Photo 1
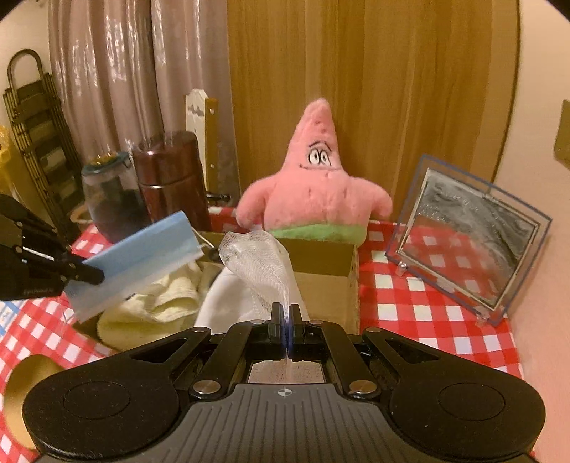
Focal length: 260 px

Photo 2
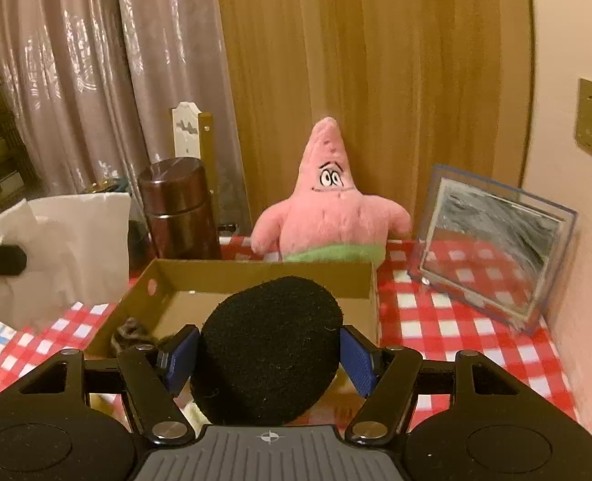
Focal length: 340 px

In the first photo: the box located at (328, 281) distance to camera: 37.7 centimetres
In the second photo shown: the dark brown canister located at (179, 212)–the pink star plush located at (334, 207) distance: 22.2 centimetres
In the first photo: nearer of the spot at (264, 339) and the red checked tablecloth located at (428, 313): The spot at (264, 339)
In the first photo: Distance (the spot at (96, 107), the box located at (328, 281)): 178.1 centimetres
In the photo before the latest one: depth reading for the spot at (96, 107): 120.6 centimetres
